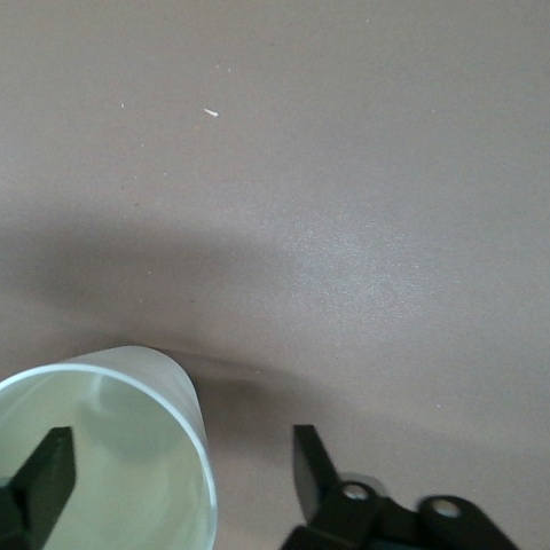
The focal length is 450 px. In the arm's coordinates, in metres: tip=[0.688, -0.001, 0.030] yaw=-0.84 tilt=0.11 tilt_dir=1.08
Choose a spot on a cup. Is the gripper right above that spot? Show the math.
Cup: pixel (126, 400)
Going straight down, the gripper lands at: (190, 409)
Error right in the picture ≈ -0.029 m
Error up in the picture ≈ 0.004 m
Picture right, in the arm's axes = (cos(yaw), sin(yaw)) = (cos(-0.84), sin(-0.84)) = (0.667, -0.745)
Picture up, in the arm's axes = (-sin(yaw), cos(yaw)) = (0.745, 0.667)
Move = error right × picture right + error up × picture up = -0.029 × (0.667, -0.745) + 0.004 × (0.745, 0.667) = (-0.016, 0.024) m
Target = tip + move = (0.688, -0.001) + (-0.016, 0.024) = (0.672, 0.023) m
Length of the move = √((-0.016)² + 0.024²) = 0.029 m
Lined up (within 0.02 m)? 0.029 ≥ 0.02, so no
